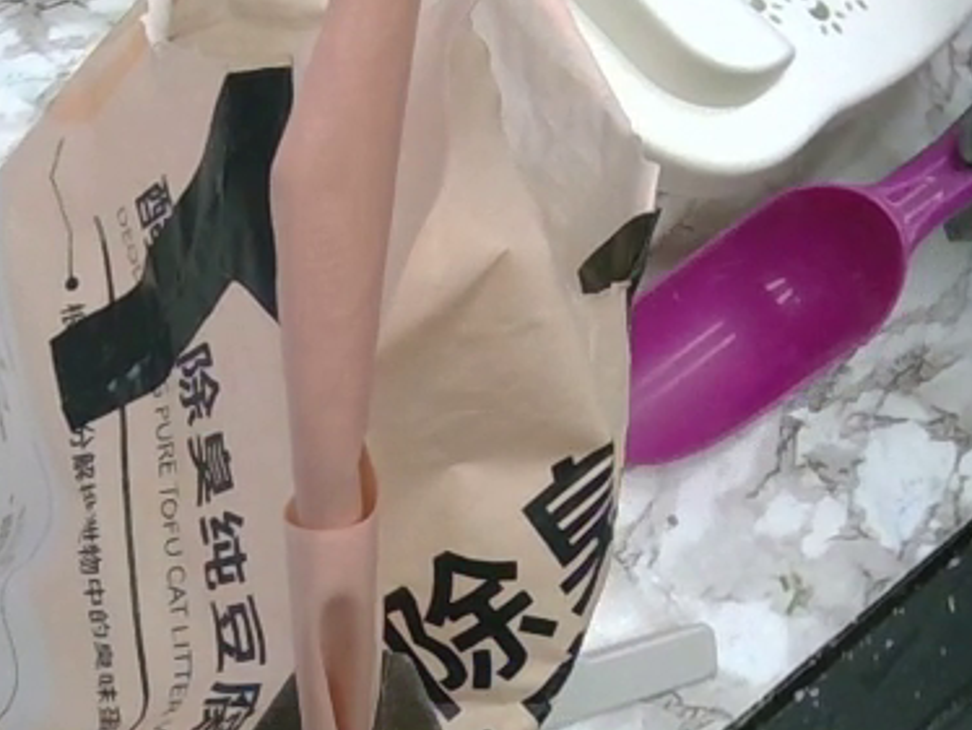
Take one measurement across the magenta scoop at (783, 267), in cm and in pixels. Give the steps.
Actual span ≈ 5.7 cm
Edges: (747, 215), (844, 354)
Apparent span = √((844 - 747)² + (354 - 215)²) = 169 px
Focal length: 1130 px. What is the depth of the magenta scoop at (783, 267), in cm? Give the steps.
Distance = focal length · actual span / apparent span = 1130 · 5.7 / 169 = 38.1 cm
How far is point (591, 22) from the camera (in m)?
0.324
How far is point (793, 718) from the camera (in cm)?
40.4
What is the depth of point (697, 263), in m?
0.376
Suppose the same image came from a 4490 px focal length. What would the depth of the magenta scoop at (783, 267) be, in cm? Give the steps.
Distance = focal length · actual span / apparent span = 4490 · 5.7 / 169 = 151.4 cm
